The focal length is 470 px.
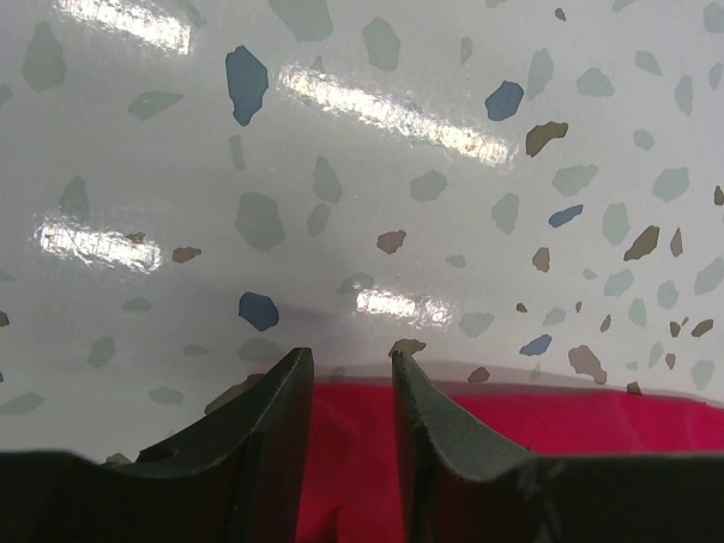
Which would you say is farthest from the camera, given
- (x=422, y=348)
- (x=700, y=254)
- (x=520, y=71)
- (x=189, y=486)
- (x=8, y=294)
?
(x=700, y=254)

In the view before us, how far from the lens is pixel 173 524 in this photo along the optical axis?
0.166 feet

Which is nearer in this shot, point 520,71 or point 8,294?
point 8,294

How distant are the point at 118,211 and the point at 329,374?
0.299ft

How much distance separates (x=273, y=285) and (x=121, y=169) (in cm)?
5.8

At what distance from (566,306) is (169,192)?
0.16 meters

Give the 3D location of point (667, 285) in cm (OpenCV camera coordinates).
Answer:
(14.3, 0.7, 21.3)

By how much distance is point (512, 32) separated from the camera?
15.9 cm

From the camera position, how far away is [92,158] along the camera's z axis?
138mm

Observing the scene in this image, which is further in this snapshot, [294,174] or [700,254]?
[700,254]

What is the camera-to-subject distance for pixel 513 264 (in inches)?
7.34

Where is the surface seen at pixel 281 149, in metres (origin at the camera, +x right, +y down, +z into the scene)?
(-0.026, -0.039, 0.150)

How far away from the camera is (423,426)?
0.278ft

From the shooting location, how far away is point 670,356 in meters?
0.23

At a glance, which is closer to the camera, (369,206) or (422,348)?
(369,206)

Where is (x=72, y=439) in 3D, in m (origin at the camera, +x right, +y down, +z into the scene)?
(-0.099, 0.057, 0.160)

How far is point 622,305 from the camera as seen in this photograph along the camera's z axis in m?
0.21

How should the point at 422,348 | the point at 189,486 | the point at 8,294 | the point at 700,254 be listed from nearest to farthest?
the point at 189,486
the point at 8,294
the point at 422,348
the point at 700,254

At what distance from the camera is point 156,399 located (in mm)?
163

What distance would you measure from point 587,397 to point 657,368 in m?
0.05

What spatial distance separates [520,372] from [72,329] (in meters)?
0.17

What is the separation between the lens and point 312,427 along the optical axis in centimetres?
17.0

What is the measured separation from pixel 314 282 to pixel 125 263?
6.1cm
